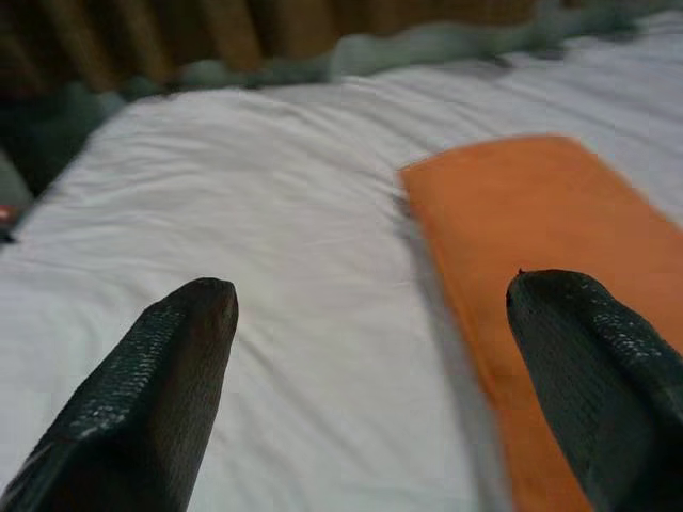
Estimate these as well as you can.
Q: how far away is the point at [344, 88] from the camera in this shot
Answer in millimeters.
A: It's about 898mm away.
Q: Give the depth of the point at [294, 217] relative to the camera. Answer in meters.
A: 0.597m or so.
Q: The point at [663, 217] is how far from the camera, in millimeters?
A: That's 382mm.
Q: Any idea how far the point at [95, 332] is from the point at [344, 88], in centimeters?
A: Looks like 66.4cm.
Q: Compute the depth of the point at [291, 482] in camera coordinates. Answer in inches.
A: 13.4in from the camera.
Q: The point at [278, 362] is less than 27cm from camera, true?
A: no
